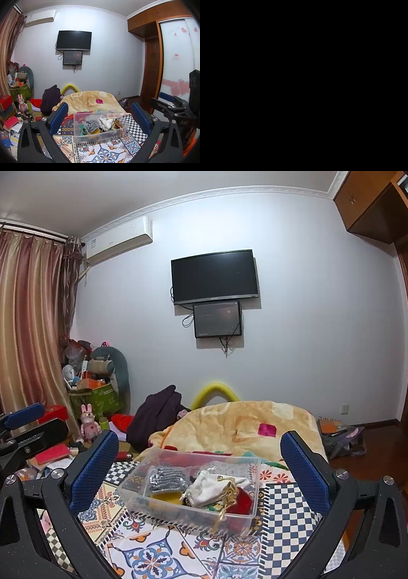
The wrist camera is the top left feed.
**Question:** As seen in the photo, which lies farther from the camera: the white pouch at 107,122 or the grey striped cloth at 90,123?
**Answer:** The white pouch.

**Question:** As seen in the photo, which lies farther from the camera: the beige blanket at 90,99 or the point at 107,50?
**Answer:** The point at 107,50.

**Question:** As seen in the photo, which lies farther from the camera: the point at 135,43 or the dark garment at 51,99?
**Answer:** The point at 135,43.

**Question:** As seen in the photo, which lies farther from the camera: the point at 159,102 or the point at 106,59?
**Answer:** The point at 106,59.

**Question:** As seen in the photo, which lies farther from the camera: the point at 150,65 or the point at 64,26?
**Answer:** The point at 150,65.

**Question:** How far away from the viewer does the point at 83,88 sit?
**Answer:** 172 cm.

